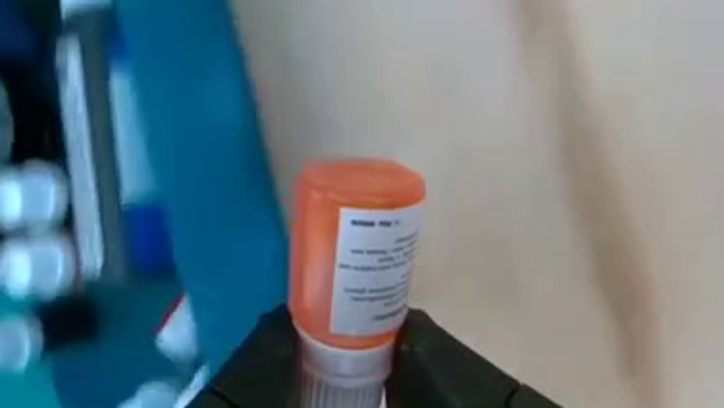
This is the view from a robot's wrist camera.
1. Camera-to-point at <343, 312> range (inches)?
3.7 in
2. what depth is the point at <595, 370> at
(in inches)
6.7 in
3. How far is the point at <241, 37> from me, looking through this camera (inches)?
7.3 in
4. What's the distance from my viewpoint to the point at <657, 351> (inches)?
6.6 in
